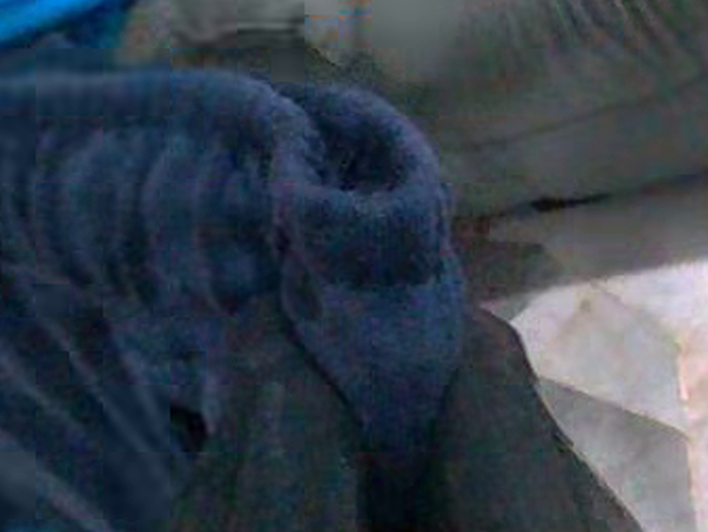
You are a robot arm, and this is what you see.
The estimated depth of the spot at pixel [288, 295] from the camera is 7.2 centimeters.
In camera coordinates, the spot at pixel [667, 1] has a depth of 76.2 centimeters.
Measured from the camera, the spot at pixel [528, 74] is 86.8 centimeters away.
The 3D distance between the spot at pixel [667, 1] and the spot at pixel [370, 133] comes to 76.5 centimeters.
Weighing the spot at pixel [213, 137] against the spot at pixel [263, 411] for camera distance, the nearer is the spot at pixel [263, 411].
